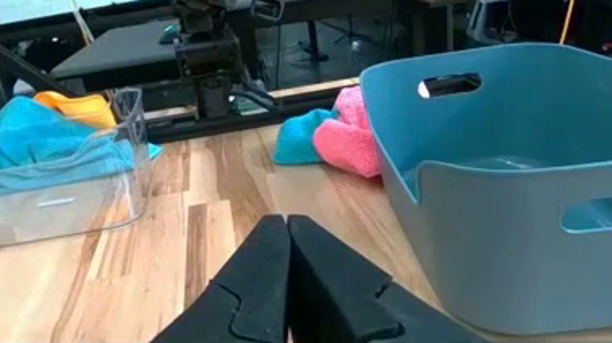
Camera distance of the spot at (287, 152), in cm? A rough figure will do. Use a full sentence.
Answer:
Relative to the camera, the spot at (287, 152) sits at a depth of 62 centimetres.
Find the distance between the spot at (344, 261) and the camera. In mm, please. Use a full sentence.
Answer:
From where the picture was taken, the spot at (344, 261) is about 85 millimetres away.
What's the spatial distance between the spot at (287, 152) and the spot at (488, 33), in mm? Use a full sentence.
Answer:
The Euclidean distance from the spot at (287, 152) to the spot at (488, 33) measures 2723 millimetres.
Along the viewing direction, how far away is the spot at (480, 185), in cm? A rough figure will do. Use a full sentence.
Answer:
The z-distance from the camera to the spot at (480, 185) is 29 centimetres.
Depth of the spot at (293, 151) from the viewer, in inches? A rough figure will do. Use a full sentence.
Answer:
The range from the camera to the spot at (293, 151) is 24 inches.
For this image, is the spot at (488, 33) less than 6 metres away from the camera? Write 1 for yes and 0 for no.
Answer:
1
